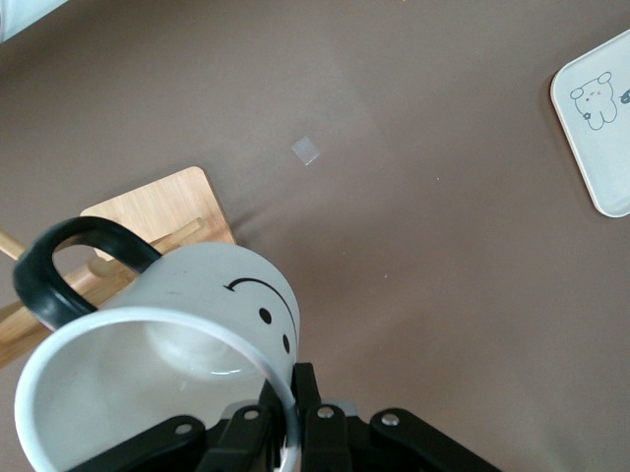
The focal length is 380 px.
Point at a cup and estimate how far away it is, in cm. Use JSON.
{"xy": [189, 341], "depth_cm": 20.4}
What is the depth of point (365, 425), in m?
0.115
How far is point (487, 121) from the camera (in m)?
0.486
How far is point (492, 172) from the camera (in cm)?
49.7
